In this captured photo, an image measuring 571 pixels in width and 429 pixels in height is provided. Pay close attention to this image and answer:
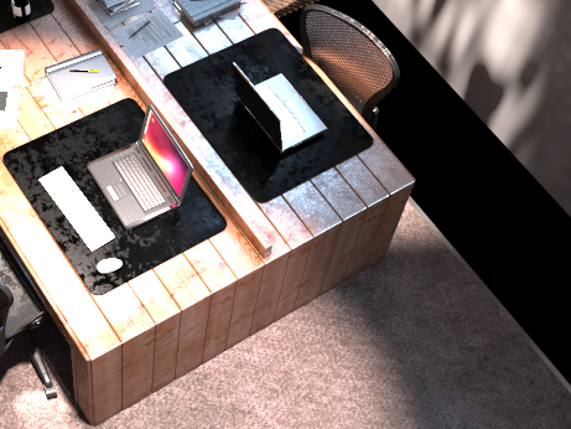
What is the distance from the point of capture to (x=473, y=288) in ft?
18.8

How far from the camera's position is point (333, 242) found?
201 inches

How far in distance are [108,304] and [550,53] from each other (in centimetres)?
251

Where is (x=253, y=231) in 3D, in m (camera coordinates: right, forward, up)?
(-0.14, 4.78, -0.07)

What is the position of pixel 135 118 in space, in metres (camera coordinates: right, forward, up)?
(-0.70, 5.13, 0.45)

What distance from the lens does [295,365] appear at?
5372mm

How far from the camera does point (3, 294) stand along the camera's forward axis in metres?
4.33

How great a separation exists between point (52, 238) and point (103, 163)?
0.43 meters

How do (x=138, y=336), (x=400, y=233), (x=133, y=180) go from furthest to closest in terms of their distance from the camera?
(x=400, y=233), (x=133, y=180), (x=138, y=336)

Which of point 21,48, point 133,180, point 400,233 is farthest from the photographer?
point 400,233

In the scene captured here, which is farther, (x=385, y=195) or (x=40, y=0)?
(x=40, y=0)

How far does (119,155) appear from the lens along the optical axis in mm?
4983

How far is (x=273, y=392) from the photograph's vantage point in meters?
5.29

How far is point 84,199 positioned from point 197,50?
1.03m

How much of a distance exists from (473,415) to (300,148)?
1549mm

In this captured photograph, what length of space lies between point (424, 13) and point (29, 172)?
2.50 meters

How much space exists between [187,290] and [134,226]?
381 mm

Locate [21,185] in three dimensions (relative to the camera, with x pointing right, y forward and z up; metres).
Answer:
(-1.17, 4.86, 0.13)

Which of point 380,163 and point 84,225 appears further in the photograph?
point 380,163

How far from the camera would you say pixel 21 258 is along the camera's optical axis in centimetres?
469

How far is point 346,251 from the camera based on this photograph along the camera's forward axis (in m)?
5.31

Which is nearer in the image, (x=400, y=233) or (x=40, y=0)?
(x=40, y=0)

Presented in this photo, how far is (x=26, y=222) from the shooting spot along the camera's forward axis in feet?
15.6
